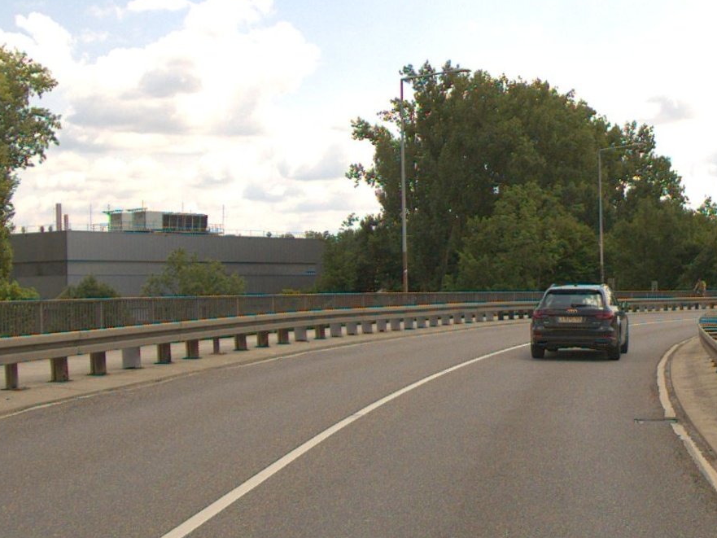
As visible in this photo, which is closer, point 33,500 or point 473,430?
point 33,500

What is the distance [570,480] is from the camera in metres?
10.2

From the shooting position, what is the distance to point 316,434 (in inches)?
522

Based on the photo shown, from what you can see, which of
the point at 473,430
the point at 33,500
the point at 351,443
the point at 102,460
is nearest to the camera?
the point at 33,500

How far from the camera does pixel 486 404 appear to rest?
643 inches

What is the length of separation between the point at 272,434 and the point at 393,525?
496 centimetres

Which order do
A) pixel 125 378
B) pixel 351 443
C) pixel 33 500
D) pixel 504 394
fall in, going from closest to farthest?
pixel 33 500
pixel 351 443
pixel 504 394
pixel 125 378

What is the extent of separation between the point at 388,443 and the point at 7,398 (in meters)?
5.78

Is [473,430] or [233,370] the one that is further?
[233,370]

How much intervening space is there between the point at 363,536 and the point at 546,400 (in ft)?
30.6

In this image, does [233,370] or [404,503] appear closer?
[404,503]

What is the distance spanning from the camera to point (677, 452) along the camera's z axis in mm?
11929

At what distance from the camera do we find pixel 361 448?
12100 mm

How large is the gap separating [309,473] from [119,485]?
4.88 feet

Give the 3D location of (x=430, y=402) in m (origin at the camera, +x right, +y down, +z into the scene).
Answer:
(0.92, 1.61, 16.68)

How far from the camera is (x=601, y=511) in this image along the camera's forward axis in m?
8.92

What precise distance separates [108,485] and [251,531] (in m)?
2.13

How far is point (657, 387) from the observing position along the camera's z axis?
18750 mm

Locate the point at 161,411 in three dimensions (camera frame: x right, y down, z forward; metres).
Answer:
(-2.25, 1.56, 15.43)

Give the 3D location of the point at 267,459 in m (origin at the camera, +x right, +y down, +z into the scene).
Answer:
(-0.77, 1.55, 11.32)

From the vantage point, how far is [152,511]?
8.81m

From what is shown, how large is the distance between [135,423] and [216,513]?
5.69 m

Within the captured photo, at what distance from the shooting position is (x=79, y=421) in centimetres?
1466
